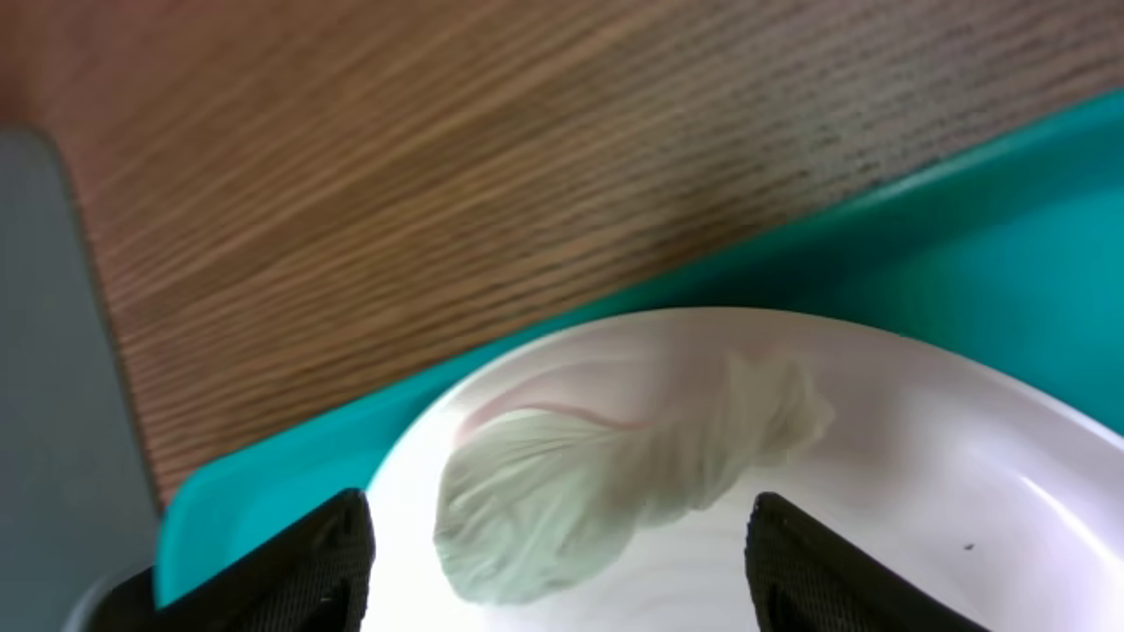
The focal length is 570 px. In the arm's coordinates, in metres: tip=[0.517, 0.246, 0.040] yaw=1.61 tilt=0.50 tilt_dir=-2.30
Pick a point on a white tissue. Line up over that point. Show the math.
White tissue: at (559, 481)
Where the gripper would land: (599, 473)
Gap right in the image ~ -0.008 m
Gap up in the image ~ -0.003 m
Image right, in the arm's axes = (cos(yaw), sin(yaw)) = (cos(1.61), sin(1.61)) = (-0.039, 0.999)
Image up, in the arm's axes = (-sin(yaw), cos(yaw)) = (-0.999, -0.039)
Move = gap right * image right + gap up * image up = -0.008 * (-0.039, 0.999) + (-0.003) * (-0.999, -0.039) = (0.003, -0.008) m
Goal = tip + move = (0.517, 0.246) + (0.003, -0.008) = (0.520, 0.238) m
Distance to move = sqrt(0.003**2 + (-0.008)**2) = 0.009 m
Lined up to begin with (within 0.02 m)? 0.009 < 0.02, so yes
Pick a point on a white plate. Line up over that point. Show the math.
White plate: at (961, 474)
Where the gripper would land: (599, 473)
Gap right in the image ~ 0.065 m
Gap up in the image ~ 0.006 m
Image right, in the arm's axes = (cos(yaw), sin(yaw)) = (cos(1.61), sin(1.61)) = (-0.039, 0.999)
Image up, in the arm's axes = (-sin(yaw), cos(yaw)) = (-0.999, -0.039)
Move = gap right * image right + gap up * image up = 0.065 * (-0.039, 0.999) + 0.006 * (-0.999, -0.039) = (-0.009, 0.065) m
Goal = tip + move = (0.517, 0.246) + (-0.009, 0.065) = (0.508, 0.311) m
Distance to move = sqrt((-0.009)**2 + 0.065**2) = 0.066 m
Lined up to begin with (within 0.02 m)? 0.066 >= 0.02, so no
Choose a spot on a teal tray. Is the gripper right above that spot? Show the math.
Teal tray: at (966, 260)
Where the gripper would land: (599, 473)
Gap right in the image ~ 0.067 m
Gap up in the image ~ 0.044 m
Image right, in the arm's axes = (cos(yaw), sin(yaw)) = (cos(1.61), sin(1.61)) = (-0.039, 0.999)
Image up, in the arm's axes = (-sin(yaw), cos(yaw)) = (-0.999, -0.039)
Move = gap right * image right + gap up * image up = 0.067 * (-0.039, 0.999) + 0.044 * (-0.999, -0.039) = (-0.047, 0.065) m
Goal = tip + move = (0.517, 0.246) + (-0.047, 0.065) = (0.470, 0.311) m
Distance to move = sqrt((-0.047)**2 + 0.065**2) = 0.080 m
Lined up (within 0.02 m)? 0.080 >= 0.02, so no
